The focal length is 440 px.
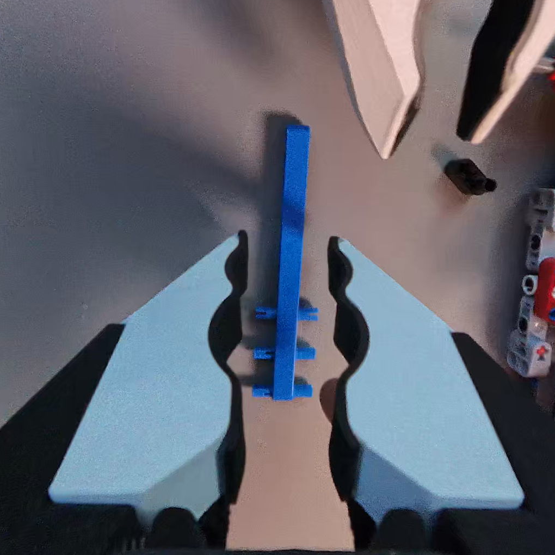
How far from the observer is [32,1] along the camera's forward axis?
0.142m

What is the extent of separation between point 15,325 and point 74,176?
60mm

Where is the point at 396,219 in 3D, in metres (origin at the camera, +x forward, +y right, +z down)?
(0.163, 0.046, -0.022)

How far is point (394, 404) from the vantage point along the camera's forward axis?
0.249 ft

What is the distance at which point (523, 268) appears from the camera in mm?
170

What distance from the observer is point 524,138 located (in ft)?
0.520

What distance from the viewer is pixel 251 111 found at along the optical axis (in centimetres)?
15.2

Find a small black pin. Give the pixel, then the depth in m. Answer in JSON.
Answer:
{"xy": [468, 176], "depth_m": 0.154}

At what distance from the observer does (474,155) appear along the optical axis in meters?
0.159

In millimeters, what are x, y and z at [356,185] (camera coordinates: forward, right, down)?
(160, 30, -34)

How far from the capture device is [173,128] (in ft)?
0.500

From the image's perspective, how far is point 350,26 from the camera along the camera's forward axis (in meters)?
0.093
